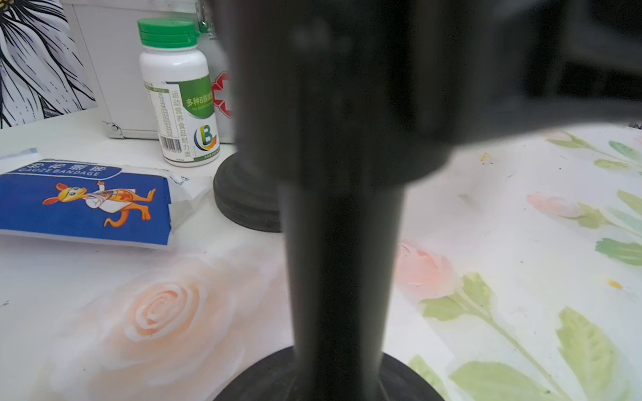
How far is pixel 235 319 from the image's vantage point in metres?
0.17

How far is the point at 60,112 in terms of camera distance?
0.44 meters

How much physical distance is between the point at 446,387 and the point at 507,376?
0.03 metres

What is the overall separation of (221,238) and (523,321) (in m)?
0.20

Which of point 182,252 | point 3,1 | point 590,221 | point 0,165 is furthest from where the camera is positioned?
point 3,1

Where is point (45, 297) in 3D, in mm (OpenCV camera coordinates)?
(-151, 51, 181)

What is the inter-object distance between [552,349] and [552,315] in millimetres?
24

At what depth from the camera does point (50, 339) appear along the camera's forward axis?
16.1cm

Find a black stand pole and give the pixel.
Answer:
[340, 261]

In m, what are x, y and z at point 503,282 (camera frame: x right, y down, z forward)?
(0.119, 0.050, 0.195)

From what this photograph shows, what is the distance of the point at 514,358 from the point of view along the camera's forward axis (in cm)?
15.4

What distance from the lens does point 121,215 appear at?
19.1 cm

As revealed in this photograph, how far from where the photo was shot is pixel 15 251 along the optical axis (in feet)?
0.69

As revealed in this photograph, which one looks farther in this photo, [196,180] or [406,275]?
[196,180]

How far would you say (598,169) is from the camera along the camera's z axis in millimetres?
330

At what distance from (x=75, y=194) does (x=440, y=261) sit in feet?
0.77

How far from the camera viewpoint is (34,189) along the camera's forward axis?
7.83 inches

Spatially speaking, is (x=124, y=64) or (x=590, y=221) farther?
(x=124, y=64)
